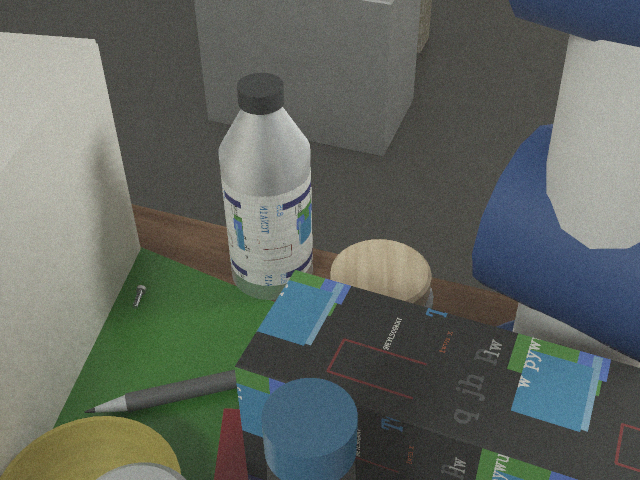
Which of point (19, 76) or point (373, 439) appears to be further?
point (19, 76)

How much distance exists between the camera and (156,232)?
674 millimetres

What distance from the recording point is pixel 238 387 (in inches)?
14.69

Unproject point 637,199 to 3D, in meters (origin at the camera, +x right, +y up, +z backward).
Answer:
(0.138, 0.018, -0.359)

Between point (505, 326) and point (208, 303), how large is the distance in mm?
216

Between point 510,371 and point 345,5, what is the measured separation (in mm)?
1836

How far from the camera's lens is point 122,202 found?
0.61 metres

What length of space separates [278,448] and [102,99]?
36.9cm

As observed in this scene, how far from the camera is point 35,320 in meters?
0.49

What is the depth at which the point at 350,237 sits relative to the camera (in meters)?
2.09

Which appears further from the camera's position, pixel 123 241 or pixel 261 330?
pixel 123 241

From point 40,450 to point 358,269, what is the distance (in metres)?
0.22

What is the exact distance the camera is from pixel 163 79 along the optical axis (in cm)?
266.9

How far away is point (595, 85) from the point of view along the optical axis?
335 mm

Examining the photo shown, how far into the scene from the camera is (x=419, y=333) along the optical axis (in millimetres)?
376

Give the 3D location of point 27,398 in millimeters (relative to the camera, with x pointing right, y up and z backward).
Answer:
(-175, -95, -492)

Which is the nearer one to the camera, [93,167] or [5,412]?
[5,412]

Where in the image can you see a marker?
[169, 393]
